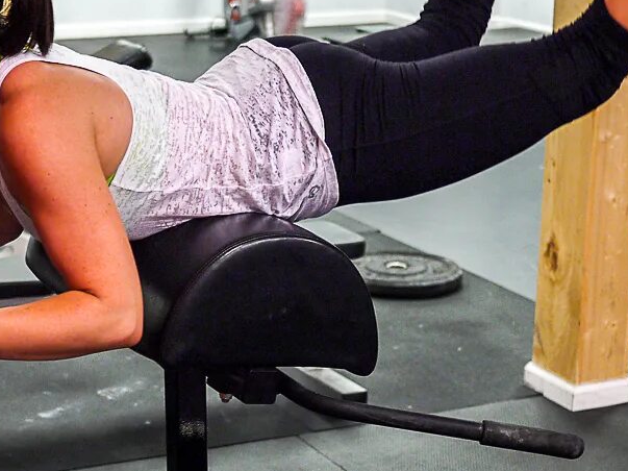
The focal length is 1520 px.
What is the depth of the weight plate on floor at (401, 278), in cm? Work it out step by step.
Edges: (360, 275), (463, 275)
Real size ~ 31.1 cm
Size in pixels = 463 - 360 = 103 px
Depth = focal length * real size / size in pixels = 1520 * 31.1 / 103 = 459.0 cm
